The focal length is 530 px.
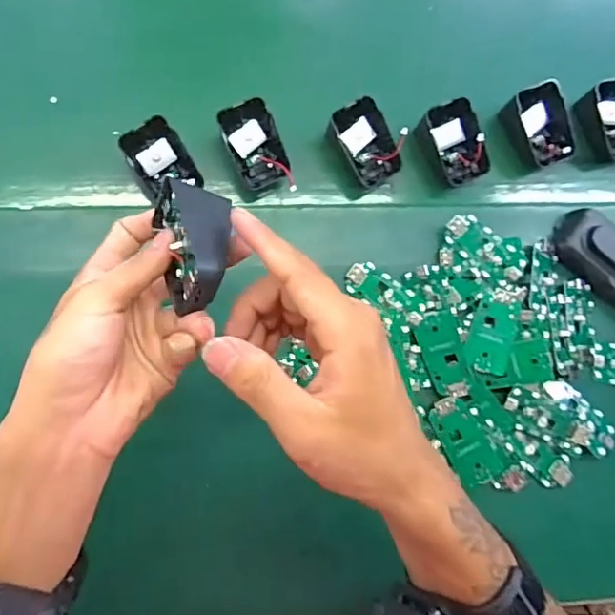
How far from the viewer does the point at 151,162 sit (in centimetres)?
40.1

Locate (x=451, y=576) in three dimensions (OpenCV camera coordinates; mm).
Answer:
(68, 128, 300)

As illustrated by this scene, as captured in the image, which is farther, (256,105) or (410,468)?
(256,105)

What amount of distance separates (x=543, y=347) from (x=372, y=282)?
13.6cm

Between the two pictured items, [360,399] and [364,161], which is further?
[364,161]

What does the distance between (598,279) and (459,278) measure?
0.115 metres

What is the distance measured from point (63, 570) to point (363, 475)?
0.533 feet

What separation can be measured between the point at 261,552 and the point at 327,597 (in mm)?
55

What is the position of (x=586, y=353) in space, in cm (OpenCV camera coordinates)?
(21.7, 3.0, 46.4)

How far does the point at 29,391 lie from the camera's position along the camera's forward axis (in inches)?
9.64

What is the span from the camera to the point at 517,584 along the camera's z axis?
30.6 centimetres

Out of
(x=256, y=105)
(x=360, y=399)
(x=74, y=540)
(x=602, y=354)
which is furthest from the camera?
(x=602, y=354)

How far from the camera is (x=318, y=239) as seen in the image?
43.1 centimetres

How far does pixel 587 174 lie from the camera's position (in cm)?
52.2

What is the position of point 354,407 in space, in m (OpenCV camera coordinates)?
(0.019, 0.042, 0.253)

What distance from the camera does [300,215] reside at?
0.431 meters

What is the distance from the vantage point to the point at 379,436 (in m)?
0.258

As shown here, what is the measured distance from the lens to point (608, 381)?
18.48 inches

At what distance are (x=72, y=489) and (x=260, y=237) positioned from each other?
152 millimetres

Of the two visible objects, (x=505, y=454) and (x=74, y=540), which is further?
(x=505, y=454)

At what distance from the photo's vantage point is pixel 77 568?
11.53 inches

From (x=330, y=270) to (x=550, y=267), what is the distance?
181mm

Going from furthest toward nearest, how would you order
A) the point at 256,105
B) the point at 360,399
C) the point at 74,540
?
the point at 256,105
the point at 74,540
the point at 360,399
